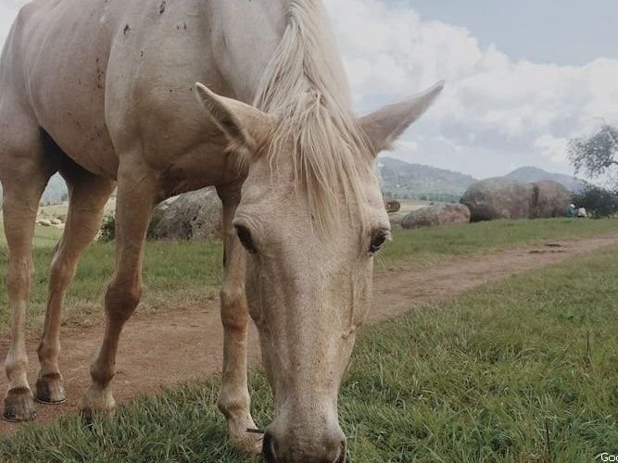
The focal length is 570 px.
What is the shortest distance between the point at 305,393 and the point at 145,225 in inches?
67.5

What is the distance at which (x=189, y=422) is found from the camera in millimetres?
2790

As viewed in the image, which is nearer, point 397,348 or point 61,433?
point 61,433

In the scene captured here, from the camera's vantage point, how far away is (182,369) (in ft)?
14.4

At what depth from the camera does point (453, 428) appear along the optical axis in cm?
257

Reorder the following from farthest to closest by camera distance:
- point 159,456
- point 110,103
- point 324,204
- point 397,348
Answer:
point 397,348 > point 110,103 > point 159,456 > point 324,204

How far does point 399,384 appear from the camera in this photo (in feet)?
10.5

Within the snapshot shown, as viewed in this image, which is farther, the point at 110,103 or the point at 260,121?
the point at 110,103

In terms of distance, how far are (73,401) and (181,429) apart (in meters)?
1.50

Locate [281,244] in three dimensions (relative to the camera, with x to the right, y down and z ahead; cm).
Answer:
(-9, 4, 172)

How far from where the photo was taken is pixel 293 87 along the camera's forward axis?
2046 mm

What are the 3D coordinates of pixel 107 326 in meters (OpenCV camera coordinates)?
(-1.15, 0.54, 3.18)

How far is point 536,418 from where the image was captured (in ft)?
8.85

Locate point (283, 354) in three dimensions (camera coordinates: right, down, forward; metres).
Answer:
(-0.08, 0.37, 1.70)

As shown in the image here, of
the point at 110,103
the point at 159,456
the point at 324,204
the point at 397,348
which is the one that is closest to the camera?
the point at 324,204

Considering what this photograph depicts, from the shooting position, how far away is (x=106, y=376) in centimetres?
316

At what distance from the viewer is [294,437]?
1537 millimetres

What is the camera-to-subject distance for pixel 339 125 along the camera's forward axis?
1.93 m

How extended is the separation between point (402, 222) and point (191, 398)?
25.0 m

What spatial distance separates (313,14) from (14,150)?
107 inches

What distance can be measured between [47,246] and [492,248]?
1065 cm

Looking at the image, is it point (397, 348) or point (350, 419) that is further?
point (397, 348)

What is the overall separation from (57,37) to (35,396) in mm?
2460
